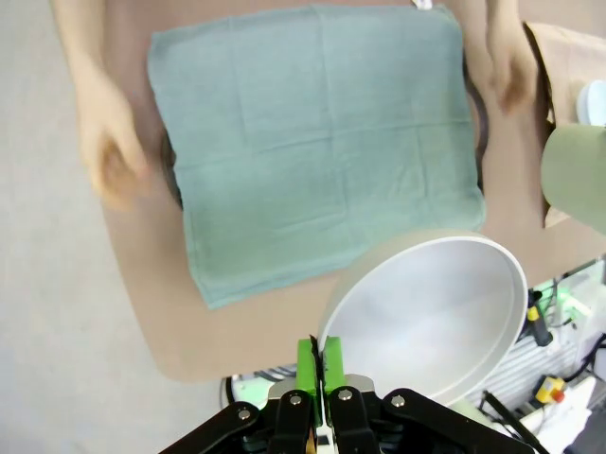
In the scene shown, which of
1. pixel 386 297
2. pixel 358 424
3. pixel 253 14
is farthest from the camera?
pixel 253 14

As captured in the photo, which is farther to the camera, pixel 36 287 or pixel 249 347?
pixel 36 287

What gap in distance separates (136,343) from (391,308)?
4.579ft

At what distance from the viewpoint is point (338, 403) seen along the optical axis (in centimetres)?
9.4

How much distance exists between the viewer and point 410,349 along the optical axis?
7.28 inches

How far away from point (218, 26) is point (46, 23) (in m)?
1.170

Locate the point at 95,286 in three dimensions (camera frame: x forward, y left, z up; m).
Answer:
(1.181, 0.796, -0.204)

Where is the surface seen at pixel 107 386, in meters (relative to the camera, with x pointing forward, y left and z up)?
(1.302, 0.872, -0.698)

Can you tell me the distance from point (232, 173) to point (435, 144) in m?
0.283

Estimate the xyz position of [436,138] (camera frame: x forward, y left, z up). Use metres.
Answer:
(0.448, -0.196, 0.136)

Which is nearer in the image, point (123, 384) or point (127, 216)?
point (127, 216)

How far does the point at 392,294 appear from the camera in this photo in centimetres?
16.9

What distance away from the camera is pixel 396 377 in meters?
0.184

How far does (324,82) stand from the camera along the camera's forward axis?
39.5 cm

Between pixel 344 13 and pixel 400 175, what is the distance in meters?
0.232

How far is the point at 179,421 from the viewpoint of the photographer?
1.448m

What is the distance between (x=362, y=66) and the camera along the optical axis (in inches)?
15.69

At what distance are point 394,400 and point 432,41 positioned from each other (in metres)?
0.470

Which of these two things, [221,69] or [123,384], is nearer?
[221,69]

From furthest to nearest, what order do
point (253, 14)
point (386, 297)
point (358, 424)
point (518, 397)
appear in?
point (518, 397), point (253, 14), point (386, 297), point (358, 424)

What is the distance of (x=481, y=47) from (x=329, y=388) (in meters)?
0.540

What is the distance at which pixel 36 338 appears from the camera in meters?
1.160

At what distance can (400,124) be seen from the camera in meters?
0.431
